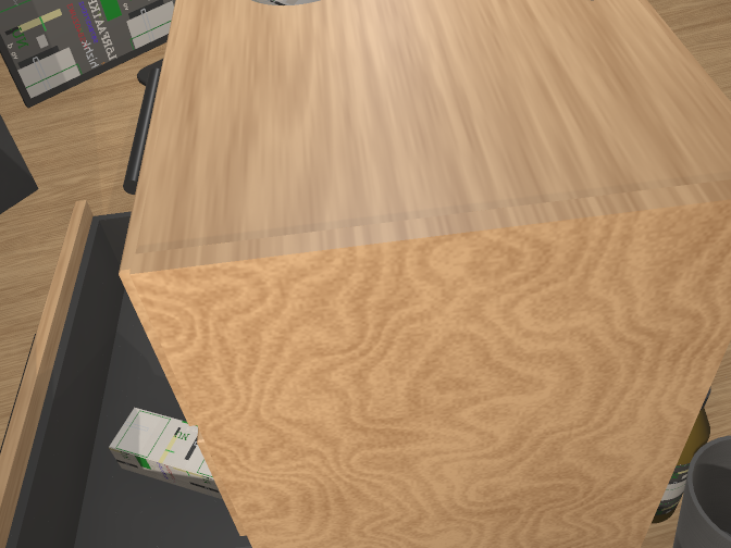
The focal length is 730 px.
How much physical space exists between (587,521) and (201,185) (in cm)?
31.9

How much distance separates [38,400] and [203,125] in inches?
14.26

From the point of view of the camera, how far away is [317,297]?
0.291 meters

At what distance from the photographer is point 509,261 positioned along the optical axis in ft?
0.941

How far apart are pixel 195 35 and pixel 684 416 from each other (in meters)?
0.333

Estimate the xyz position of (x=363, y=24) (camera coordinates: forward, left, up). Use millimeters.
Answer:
(397, 1, 136)

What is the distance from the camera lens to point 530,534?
463mm

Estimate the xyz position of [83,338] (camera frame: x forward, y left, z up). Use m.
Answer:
(0.682, 0.268, -0.061)

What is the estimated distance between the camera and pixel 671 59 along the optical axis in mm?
346

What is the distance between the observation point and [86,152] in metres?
1.045

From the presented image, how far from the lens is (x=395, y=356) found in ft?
1.057

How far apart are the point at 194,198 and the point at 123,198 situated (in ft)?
2.324

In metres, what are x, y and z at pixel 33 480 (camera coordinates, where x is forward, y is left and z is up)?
(0.550, 0.255, -0.158)

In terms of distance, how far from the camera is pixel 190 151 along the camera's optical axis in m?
0.327

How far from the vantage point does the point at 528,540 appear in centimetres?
46.9

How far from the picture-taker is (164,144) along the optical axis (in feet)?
1.093
